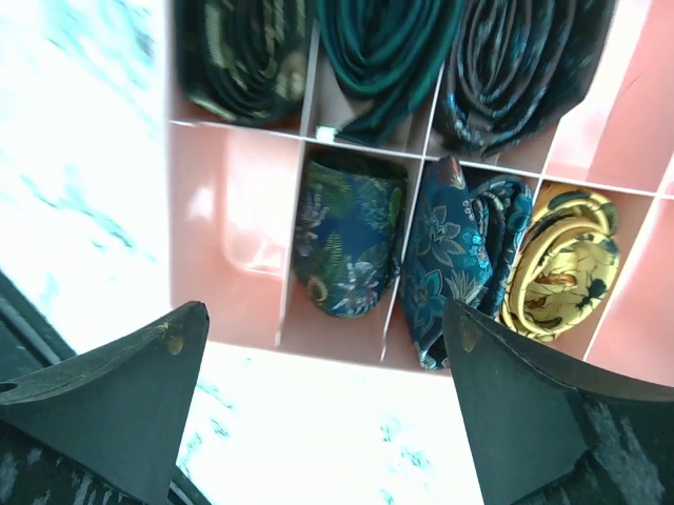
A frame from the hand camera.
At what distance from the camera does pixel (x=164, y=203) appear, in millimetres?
198 mm
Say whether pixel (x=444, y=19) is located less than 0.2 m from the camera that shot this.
yes
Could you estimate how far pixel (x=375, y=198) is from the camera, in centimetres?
19.4 cm
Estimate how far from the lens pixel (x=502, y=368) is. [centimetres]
9.7 cm
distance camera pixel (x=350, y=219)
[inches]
7.7 in
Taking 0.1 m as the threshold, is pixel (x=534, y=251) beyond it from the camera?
yes
